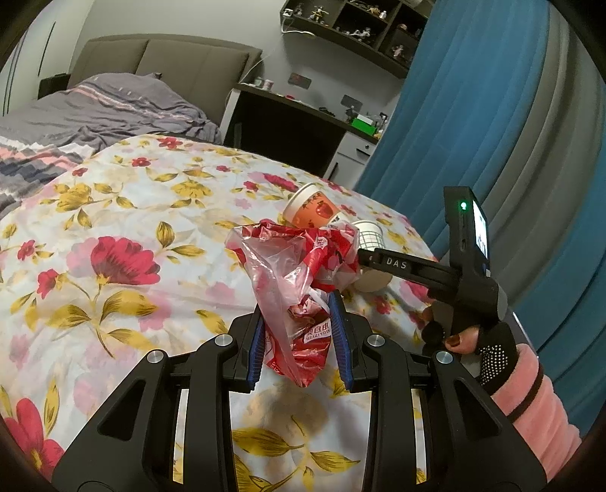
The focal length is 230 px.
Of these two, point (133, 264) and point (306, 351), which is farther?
point (133, 264)

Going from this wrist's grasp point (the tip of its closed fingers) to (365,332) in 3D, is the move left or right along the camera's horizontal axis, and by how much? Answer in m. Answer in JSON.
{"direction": "right", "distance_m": 0.026}

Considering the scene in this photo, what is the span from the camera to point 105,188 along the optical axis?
227mm

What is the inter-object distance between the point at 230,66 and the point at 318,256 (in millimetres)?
1651

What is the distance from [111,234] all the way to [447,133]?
1054 mm

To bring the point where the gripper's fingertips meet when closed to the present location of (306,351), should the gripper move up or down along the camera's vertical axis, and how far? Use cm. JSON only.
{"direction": "down", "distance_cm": 2.1}

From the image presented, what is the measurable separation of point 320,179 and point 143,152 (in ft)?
1.420

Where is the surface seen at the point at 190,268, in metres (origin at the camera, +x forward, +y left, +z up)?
(0.205, 0.106, -0.026)

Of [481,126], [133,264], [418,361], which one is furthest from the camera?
[481,126]

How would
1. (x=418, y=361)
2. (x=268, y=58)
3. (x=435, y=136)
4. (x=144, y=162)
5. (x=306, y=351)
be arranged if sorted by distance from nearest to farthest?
(x=418, y=361) → (x=306, y=351) → (x=144, y=162) → (x=435, y=136) → (x=268, y=58)

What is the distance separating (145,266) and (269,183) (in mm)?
307

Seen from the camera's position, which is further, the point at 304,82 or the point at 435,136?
the point at 304,82

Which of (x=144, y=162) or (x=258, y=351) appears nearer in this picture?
(x=258, y=351)

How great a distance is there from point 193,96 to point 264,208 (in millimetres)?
1399

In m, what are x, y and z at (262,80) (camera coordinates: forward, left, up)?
(1.244, 0.247, 1.062)

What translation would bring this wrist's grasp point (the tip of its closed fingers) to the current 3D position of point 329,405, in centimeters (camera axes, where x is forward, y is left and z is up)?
(1.8, -2.4, -9.6)

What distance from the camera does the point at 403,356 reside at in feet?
0.215

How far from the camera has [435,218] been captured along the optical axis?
711 millimetres

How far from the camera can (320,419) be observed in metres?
0.136

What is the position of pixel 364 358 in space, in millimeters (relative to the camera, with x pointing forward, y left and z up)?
(70, -22, -41)

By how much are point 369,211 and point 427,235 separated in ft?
1.069

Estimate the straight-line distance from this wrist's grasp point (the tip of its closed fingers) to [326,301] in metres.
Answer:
0.022

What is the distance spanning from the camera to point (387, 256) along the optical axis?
19.2 centimetres

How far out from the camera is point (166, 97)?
3.467 ft

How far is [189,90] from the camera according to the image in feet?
3.836

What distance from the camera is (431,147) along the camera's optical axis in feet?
2.639

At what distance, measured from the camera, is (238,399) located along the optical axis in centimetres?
12.9
